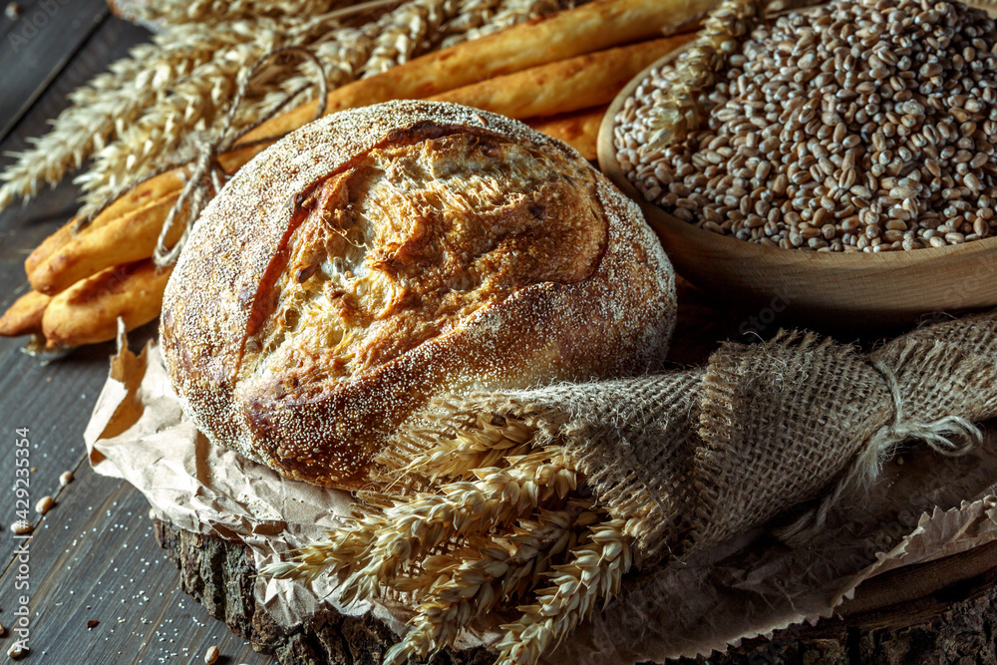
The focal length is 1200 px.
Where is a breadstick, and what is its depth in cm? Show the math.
Pixel: (563, 82)
Edges: (430, 98), (695, 36)
Span in pixels = √((695 - 430)² + (98 - 36)²) = 272 px
Real span ≈ 10.4 cm
Depth = focal length · real span / span in pixels = 1200 · 10.4 / 272 = 45.9 cm
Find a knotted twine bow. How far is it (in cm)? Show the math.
Pixel: (209, 154)
Edges: (154, 261), (313, 54)
Span in pixels = √((313 - 154)² + (261 - 54)²) = 261 px
Real span ≈ 9.3 cm
Depth = focal length · real span / span in pixels = 1200 · 9.3 / 261 = 42.8 cm
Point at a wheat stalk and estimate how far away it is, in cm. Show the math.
Pixel: (189, 111)
Edges: (84, 210), (321, 17)
Span in pixels = √((321 - 84)² + (210 - 17)²) = 306 px
Real span ≈ 12.1 cm
Depth = focal length · real span / span in pixels = 1200 · 12.1 / 306 = 47.5 cm
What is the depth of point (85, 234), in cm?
43.6
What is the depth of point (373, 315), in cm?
35.0
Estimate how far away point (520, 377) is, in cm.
35.0
